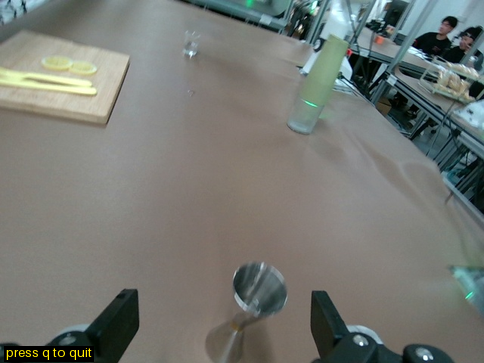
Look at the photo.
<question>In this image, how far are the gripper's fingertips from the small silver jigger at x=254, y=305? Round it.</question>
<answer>5 inches</answer>
